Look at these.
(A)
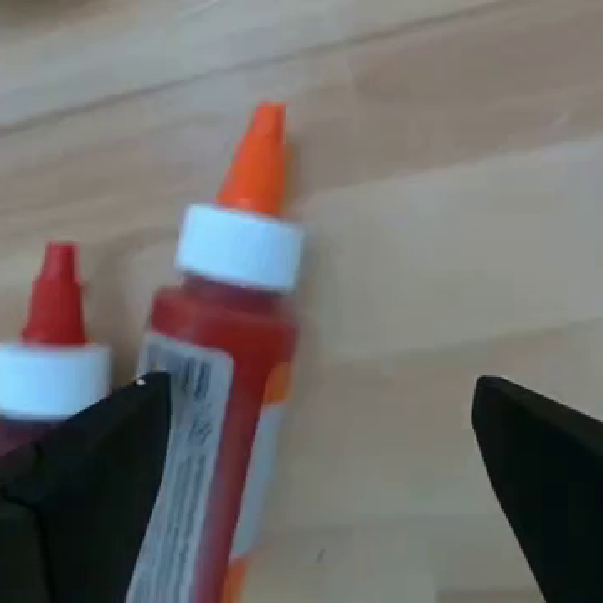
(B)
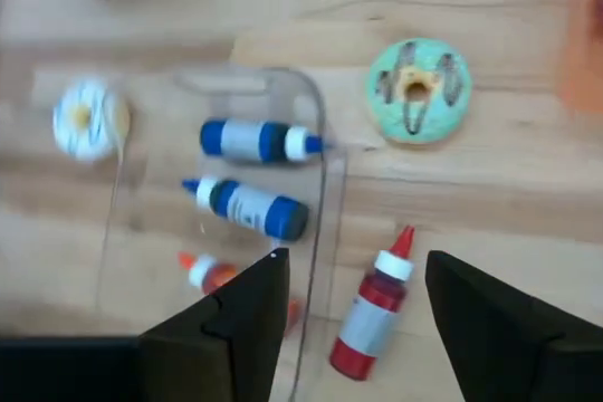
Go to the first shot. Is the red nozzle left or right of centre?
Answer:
left
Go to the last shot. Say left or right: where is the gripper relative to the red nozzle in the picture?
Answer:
left
